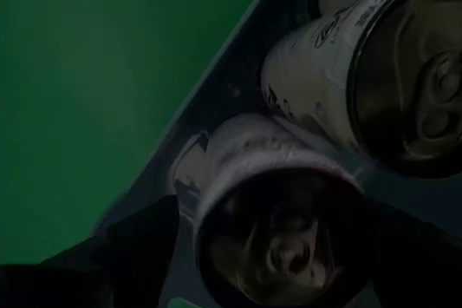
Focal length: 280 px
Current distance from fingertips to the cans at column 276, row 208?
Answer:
Roughly 3.2 centimeters.
